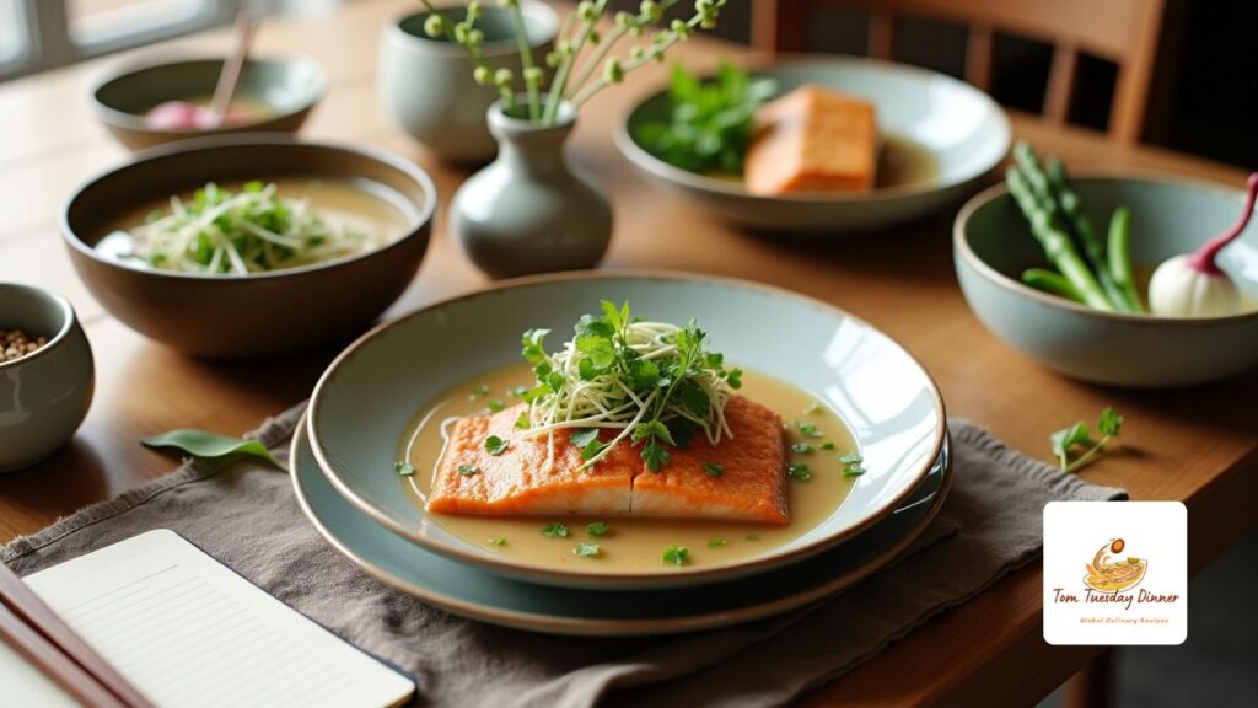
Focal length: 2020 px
the microgreen garnish at column 627, row 385 est. width: 86 millimetres
depth at the seared salmon fillet at column 617, row 472: 836 millimetres
3D distance between the seared salmon fillet at column 617, row 472 and the microgreen garnish at column 627, row 385: 45 millimetres
measured depth of the small dark bowl at column 253, row 294: 953 millimetres
the large ceramic bowl with soup at column 906, row 159 maximum length: 221 millimetres
longest side of the seared salmon fillet at column 617, row 472: 144 millimetres
